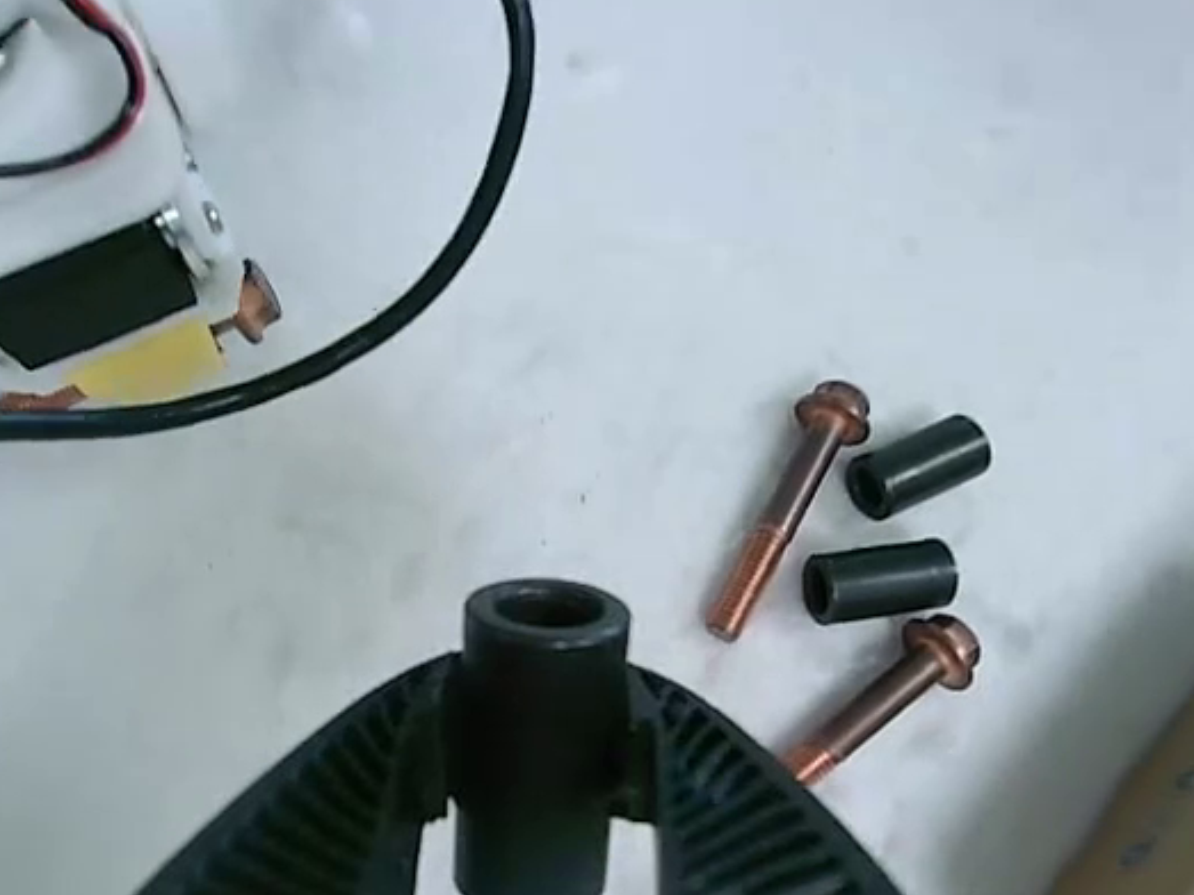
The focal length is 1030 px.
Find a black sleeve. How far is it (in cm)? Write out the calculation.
Pixel: (542, 747)
Edge pixels: (444, 751), (628, 751)
Size in the image = 628 - 444 = 184 px
Actual size: about 2.2 cm
Distance = focal length * actual size / size in the image = 1030 * 2.2 / 184 = 12.3 cm
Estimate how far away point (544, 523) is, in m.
0.258
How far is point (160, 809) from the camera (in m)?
0.222
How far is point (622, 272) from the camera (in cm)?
28.8
